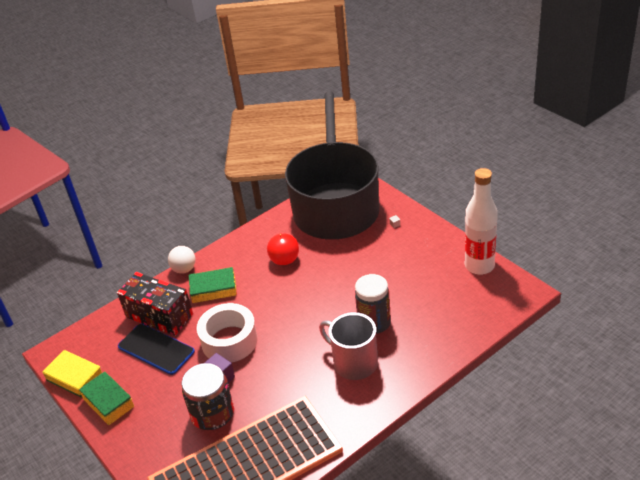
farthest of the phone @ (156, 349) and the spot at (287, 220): spot at (287, 220)
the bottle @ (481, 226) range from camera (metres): 1.60
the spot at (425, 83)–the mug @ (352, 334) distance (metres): 2.52
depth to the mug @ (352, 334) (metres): 1.56
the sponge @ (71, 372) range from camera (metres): 1.56
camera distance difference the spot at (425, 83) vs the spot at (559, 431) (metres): 1.45
